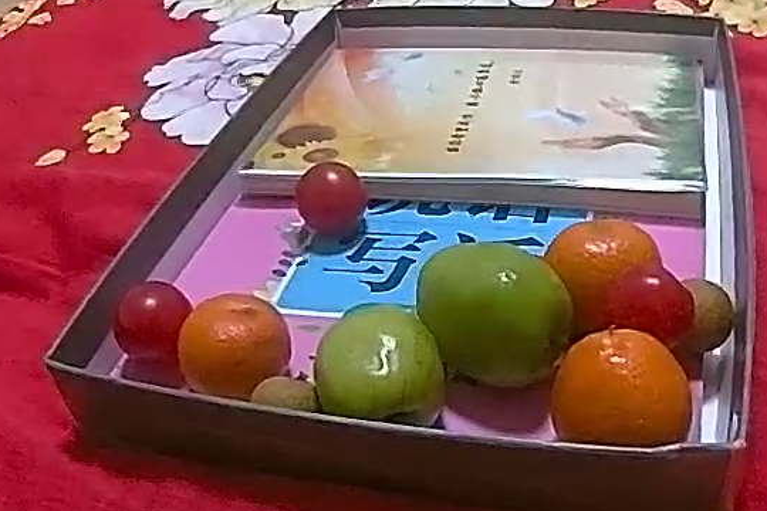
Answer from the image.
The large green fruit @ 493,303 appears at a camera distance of 267 millimetres.
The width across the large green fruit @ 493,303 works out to 48 millimetres.
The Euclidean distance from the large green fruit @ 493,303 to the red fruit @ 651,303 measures 49 millimetres.
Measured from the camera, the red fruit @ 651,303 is 268 millimetres away.
